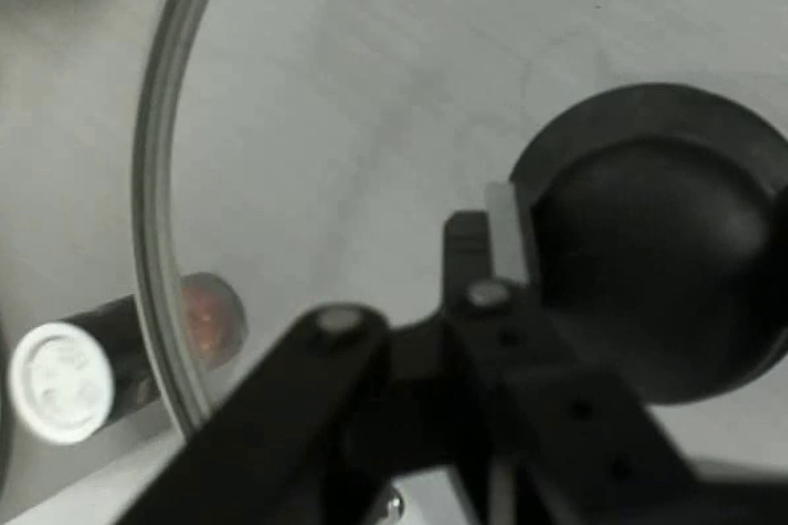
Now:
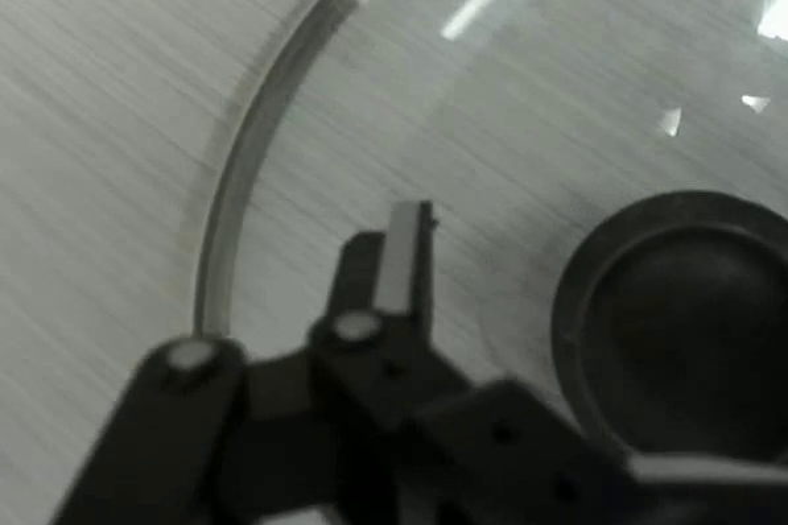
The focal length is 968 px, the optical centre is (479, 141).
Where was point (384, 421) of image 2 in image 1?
on the gripper
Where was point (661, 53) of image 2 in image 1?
out of view
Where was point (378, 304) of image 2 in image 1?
on the gripper
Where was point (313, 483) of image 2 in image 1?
on the gripper
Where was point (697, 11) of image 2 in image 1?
out of view
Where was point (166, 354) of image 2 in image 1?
on the gripper
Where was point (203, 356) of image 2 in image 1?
on the gripper
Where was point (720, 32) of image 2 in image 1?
out of view
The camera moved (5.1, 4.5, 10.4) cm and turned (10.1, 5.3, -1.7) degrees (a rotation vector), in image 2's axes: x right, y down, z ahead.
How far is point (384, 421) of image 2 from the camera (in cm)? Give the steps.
Match in image 1: it moves with the camera, so can't triangulate
Estimated depth ≈ 10.3 cm
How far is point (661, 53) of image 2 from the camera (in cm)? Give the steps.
Match in image 1: out of view, so can't triangulate
Estimated depth ≈ 23.5 cm
